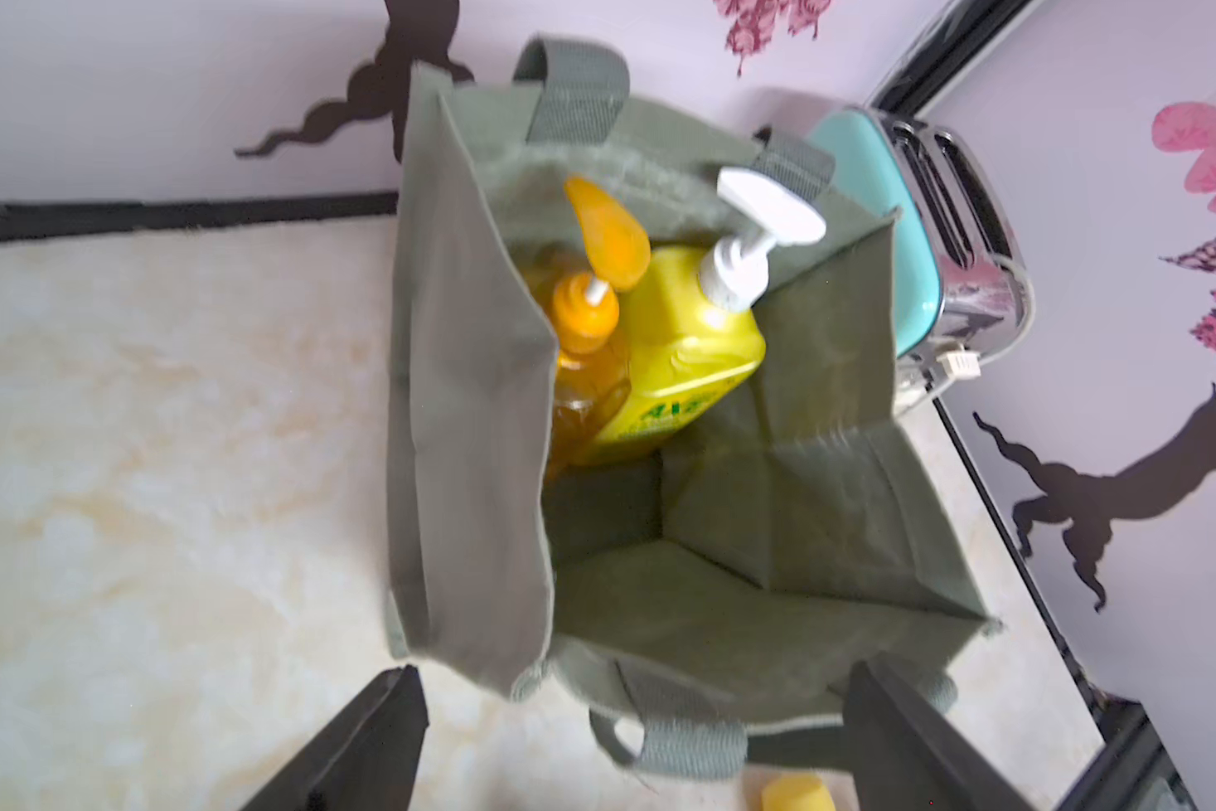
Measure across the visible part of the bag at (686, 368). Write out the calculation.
Real size ≈ 24.1 cm
Edges: (686, 114), (686, 775)
Apparent size = 775 − 114 = 661 px
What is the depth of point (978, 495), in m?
0.683
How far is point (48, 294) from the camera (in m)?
0.365
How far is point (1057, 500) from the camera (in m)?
0.698
